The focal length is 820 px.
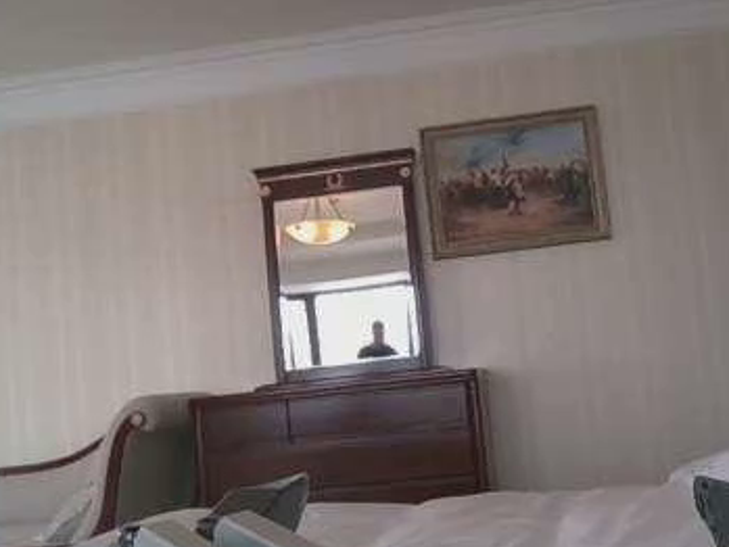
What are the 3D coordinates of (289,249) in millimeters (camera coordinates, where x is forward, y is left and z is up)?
(3706, 320, 104)

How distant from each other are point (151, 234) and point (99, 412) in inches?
32.94

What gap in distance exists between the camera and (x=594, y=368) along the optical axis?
340.0 centimetres

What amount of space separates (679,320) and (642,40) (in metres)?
1.244

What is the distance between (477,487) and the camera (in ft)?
9.846

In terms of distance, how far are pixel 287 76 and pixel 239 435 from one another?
1655mm

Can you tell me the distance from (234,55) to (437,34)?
0.936m

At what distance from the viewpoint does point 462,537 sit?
1.143 metres

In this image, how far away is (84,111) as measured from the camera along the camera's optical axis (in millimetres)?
4026

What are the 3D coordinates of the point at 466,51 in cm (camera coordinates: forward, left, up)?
(367.6, -46.6, 99.6)

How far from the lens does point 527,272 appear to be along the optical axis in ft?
11.511

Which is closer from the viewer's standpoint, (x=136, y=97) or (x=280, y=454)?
(x=280, y=454)

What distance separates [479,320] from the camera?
352.9cm

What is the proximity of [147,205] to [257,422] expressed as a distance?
1.272m

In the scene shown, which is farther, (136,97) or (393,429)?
(136,97)

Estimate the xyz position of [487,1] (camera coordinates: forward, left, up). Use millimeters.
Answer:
(3554, -541, 1183)

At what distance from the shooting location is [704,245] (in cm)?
335.8

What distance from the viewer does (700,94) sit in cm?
343.4

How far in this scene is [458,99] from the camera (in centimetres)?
366.1

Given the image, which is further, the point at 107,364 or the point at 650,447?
the point at 107,364

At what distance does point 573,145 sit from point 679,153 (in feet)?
1.511
